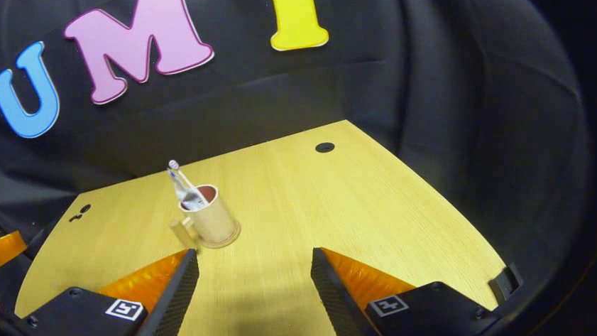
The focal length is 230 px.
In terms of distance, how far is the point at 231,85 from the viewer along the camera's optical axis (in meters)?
0.55

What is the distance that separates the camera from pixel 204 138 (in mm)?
631

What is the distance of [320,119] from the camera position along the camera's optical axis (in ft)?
2.35

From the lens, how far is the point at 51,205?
49.6 centimetres

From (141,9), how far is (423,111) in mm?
835

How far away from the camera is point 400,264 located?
0.980 feet

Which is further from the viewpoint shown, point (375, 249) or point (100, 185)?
point (100, 185)

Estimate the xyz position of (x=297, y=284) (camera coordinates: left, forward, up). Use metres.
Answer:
(-0.009, 0.301, -0.195)

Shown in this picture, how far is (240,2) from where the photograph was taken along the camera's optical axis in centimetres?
40.9

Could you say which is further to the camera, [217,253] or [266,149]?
[266,149]

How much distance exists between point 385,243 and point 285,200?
0.23 meters

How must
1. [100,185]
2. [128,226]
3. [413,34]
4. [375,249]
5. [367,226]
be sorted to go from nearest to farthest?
[375,249], [367,226], [128,226], [413,34], [100,185]

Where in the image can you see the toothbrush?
(180, 177)

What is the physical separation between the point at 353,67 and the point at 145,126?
64.7cm

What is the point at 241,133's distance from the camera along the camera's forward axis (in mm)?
661

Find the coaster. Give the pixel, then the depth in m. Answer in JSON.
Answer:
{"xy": [229, 241], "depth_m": 0.388}

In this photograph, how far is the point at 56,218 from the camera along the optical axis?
0.52m

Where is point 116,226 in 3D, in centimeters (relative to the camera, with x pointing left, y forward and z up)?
(44.7, 42.9, -18.2)

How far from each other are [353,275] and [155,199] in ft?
1.91
